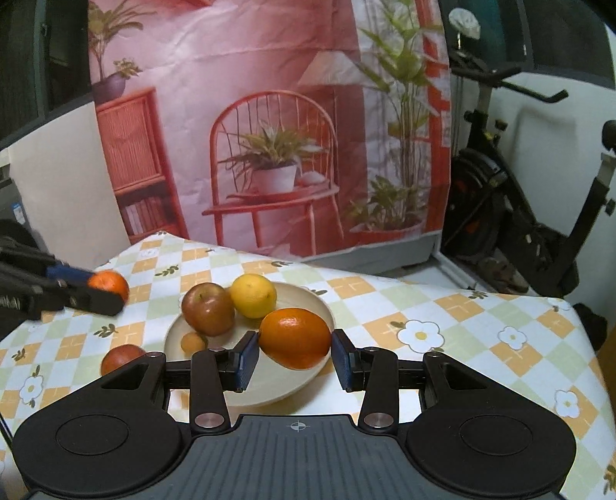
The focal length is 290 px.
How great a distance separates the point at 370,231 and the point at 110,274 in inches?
39.47

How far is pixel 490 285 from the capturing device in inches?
41.14

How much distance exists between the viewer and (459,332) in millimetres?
297

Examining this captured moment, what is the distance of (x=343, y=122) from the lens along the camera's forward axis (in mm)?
849

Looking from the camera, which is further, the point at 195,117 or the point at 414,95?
the point at 414,95

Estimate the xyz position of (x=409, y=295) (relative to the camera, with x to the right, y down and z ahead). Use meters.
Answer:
(0.157, 0.037, 0.373)

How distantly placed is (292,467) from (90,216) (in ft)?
4.472

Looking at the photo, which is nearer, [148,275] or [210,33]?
[148,275]

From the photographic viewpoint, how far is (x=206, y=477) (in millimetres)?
38

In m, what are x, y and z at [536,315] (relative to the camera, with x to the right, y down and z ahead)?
(0.336, 0.065, 0.291)

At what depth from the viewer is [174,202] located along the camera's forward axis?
2.753 feet

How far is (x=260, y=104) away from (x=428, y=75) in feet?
2.099

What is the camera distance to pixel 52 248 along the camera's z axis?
1.025 metres

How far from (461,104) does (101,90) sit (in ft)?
4.437

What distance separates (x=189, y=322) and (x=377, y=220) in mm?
902

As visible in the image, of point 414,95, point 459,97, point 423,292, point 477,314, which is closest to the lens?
point 477,314

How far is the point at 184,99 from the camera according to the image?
69.4 cm

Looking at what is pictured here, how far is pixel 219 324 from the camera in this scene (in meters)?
0.313

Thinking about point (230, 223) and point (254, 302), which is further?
point (230, 223)

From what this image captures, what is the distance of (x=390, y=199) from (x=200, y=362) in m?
1.057

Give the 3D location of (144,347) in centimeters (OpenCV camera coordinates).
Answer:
(-19.8, 10.4, 33.1)

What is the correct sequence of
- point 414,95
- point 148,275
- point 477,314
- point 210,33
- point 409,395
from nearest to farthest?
1. point 409,395
2. point 477,314
3. point 148,275
4. point 210,33
5. point 414,95

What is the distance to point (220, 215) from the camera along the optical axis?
0.910 m
